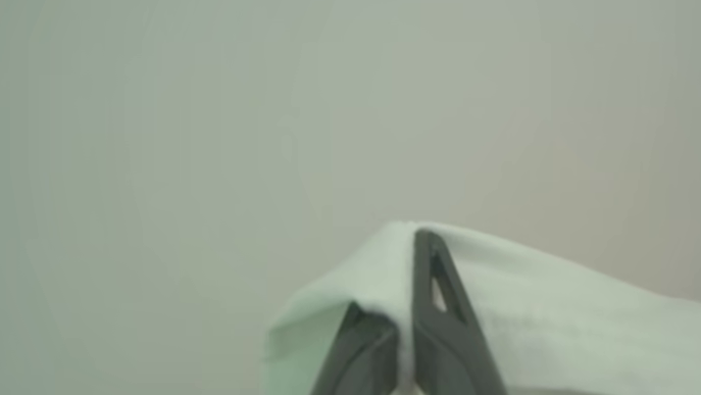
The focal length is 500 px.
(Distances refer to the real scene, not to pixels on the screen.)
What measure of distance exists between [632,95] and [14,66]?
0.43 metres

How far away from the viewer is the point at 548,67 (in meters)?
0.37

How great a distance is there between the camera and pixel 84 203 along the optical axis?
32.2cm

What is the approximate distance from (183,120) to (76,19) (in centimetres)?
8.5

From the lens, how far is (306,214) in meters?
0.35

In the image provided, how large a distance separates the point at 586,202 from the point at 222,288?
0.933ft

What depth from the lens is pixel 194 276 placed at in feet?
1.10

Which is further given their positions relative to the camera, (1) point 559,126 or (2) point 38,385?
(1) point 559,126

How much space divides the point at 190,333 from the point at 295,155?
0.14 metres

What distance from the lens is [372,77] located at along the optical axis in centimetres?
34.5

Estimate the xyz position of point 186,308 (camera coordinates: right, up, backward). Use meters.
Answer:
(-0.109, -0.075, -0.336)

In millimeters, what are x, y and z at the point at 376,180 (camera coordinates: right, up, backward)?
(19, 12, -349)

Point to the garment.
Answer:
(612,367)

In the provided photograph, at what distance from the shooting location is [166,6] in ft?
1.07

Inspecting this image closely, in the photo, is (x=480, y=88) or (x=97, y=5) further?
(x=480, y=88)

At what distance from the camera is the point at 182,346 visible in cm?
33.7

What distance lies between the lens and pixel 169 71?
1.078 ft
